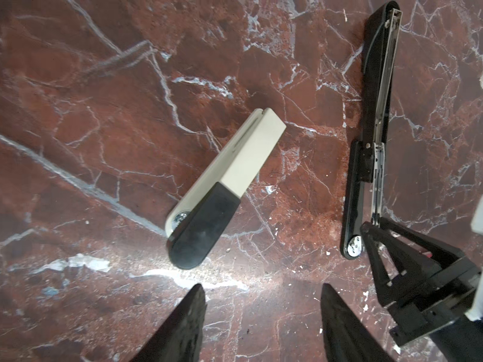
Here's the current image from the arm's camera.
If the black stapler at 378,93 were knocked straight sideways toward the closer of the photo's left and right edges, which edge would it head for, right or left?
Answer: right
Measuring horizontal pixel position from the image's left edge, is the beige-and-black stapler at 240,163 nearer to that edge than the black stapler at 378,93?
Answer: yes
